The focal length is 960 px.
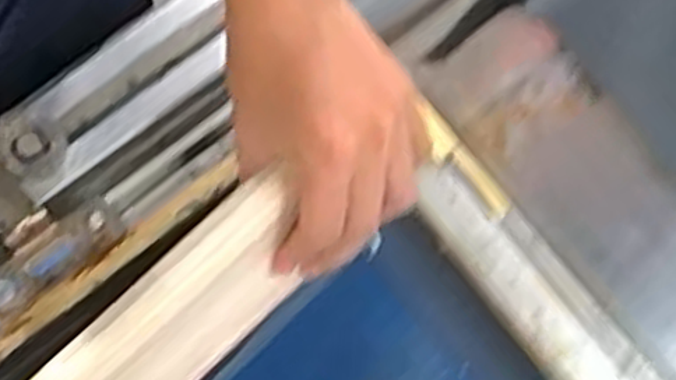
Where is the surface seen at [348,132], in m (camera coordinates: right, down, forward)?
(0.004, -0.025, 0.424)

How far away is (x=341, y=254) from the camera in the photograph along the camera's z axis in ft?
1.56

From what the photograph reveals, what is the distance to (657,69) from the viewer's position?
0.64 meters

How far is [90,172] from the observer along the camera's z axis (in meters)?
0.52

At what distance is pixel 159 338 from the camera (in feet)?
1.47

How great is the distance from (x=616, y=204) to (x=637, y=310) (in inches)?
2.54

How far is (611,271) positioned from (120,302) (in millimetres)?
302

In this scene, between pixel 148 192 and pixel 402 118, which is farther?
pixel 148 192

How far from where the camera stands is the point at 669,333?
1.879 ft

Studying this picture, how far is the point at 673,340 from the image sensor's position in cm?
57.2

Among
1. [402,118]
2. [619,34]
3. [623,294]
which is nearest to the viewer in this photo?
[402,118]

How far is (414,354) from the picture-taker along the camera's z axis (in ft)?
1.79

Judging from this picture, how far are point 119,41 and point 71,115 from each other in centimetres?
5.2

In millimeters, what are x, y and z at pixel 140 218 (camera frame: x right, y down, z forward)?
(-109, 16, 522)

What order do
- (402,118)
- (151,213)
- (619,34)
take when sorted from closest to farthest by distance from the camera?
(402,118) → (151,213) → (619,34)

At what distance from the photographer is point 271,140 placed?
0.45m

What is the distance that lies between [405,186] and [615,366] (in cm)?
17.1

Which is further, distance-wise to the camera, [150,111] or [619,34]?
[619,34]

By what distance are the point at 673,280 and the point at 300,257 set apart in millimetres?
244

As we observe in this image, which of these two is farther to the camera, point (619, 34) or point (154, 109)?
point (619, 34)

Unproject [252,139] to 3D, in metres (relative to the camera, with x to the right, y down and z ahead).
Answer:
(-0.041, -0.024, 0.453)

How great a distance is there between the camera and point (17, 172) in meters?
0.51

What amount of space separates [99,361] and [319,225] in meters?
0.12
